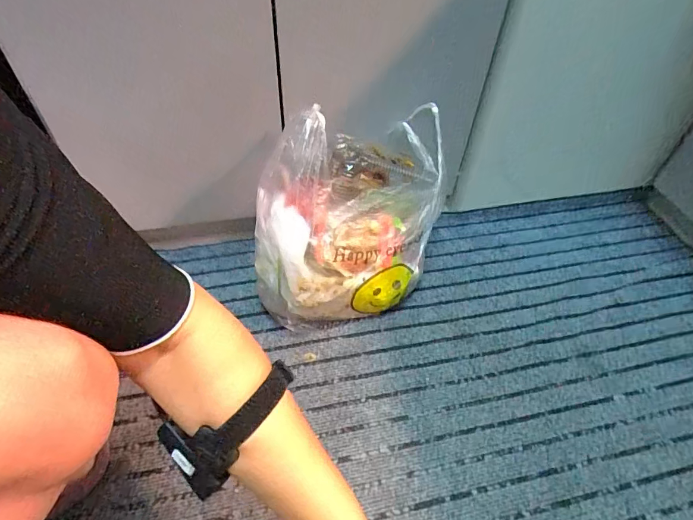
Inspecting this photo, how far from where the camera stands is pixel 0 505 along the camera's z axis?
210 mm

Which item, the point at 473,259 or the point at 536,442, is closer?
the point at 536,442

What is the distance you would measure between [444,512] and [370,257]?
31.4cm

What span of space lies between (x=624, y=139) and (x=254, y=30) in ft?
2.362

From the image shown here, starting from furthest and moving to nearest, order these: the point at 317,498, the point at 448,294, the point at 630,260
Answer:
1. the point at 630,260
2. the point at 448,294
3. the point at 317,498

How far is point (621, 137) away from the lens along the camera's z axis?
808 mm

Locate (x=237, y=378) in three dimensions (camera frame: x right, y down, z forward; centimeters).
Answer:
(-7.6, 8.2, 29.1)

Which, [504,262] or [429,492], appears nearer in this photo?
[429,492]

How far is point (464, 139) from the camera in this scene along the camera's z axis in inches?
29.10

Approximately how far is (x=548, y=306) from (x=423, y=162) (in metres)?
0.317

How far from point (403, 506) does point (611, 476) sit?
0.263m

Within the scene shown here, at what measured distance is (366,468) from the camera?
512mm

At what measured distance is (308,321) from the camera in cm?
62.1

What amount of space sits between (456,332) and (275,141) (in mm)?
394

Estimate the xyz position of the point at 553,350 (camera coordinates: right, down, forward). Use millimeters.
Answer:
(309, 134, 630)

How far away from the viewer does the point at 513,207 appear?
81.5cm

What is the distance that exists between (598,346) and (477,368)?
197 mm

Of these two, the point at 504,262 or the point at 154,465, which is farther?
the point at 504,262

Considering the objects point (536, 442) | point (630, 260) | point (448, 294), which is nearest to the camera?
point (536, 442)

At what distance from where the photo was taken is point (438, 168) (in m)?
0.590

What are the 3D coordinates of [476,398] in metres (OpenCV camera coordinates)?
(0.178, 0.190, 0.577)

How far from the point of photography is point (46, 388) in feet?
0.698

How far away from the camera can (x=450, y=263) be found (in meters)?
0.736
